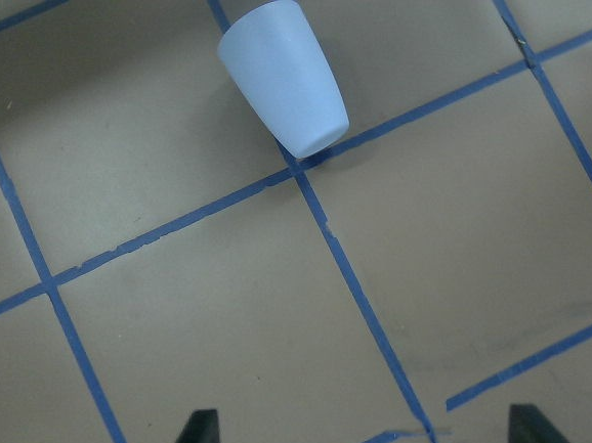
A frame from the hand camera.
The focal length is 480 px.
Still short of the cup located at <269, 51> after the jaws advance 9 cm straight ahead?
Yep.

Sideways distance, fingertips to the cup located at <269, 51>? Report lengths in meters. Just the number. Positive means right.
-0.055

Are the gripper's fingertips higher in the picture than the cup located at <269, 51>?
Nope.

